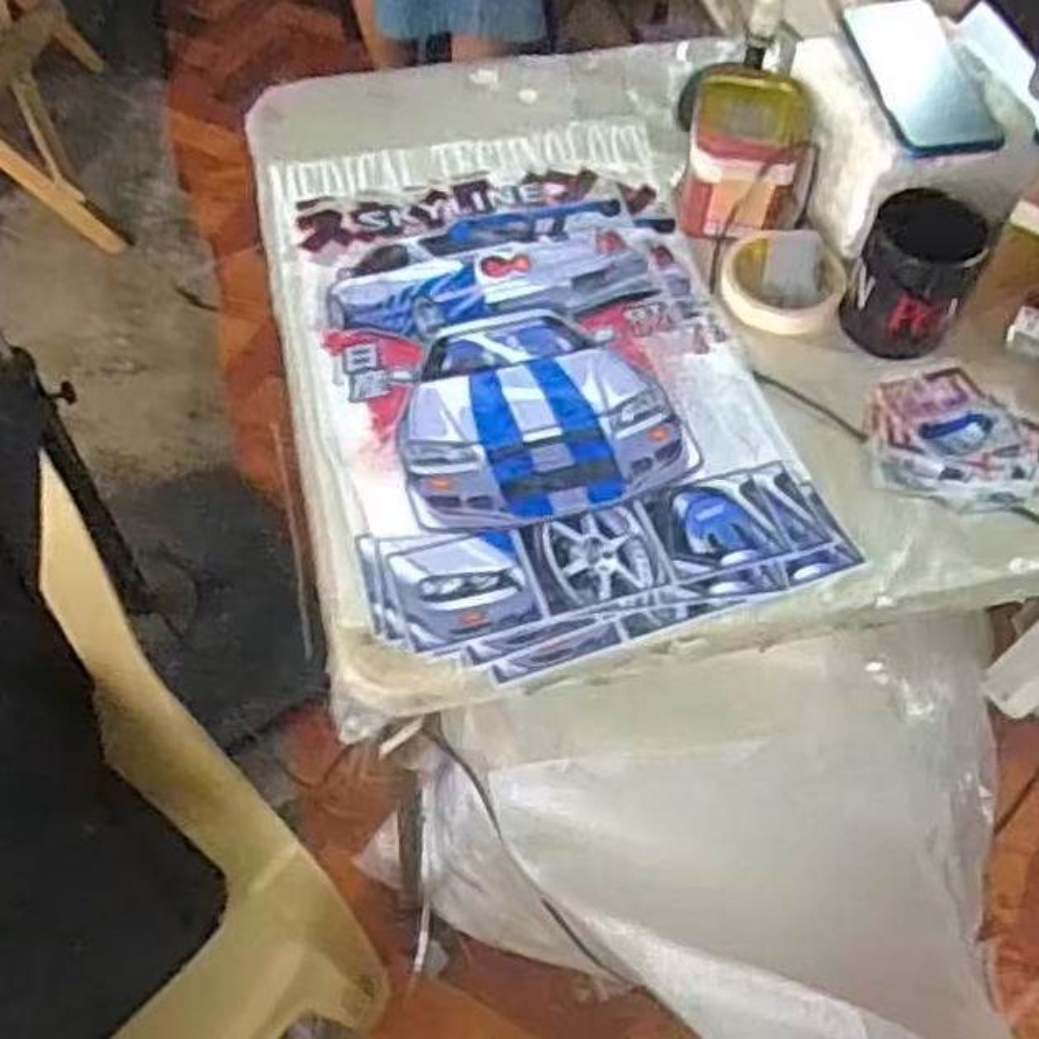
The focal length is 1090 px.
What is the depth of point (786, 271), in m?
0.849
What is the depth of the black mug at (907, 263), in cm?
82.6
